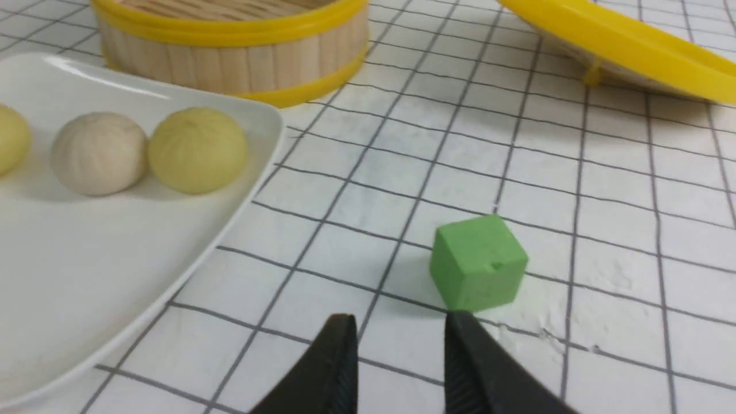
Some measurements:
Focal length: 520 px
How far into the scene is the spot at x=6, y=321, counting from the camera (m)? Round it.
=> 0.25 metres
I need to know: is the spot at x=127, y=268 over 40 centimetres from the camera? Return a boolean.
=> False
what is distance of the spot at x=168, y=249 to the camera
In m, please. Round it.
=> 0.28 metres
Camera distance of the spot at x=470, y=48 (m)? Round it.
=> 0.49 metres
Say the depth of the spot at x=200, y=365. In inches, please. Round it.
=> 9 inches
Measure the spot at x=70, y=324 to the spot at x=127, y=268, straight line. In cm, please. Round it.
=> 4 centimetres
